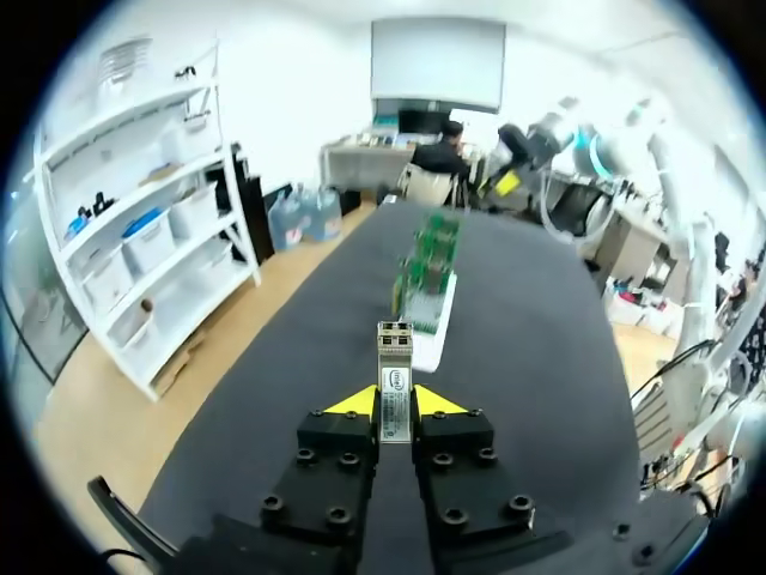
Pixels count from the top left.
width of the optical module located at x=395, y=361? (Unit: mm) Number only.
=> 16
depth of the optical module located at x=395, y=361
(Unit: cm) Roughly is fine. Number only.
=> 11
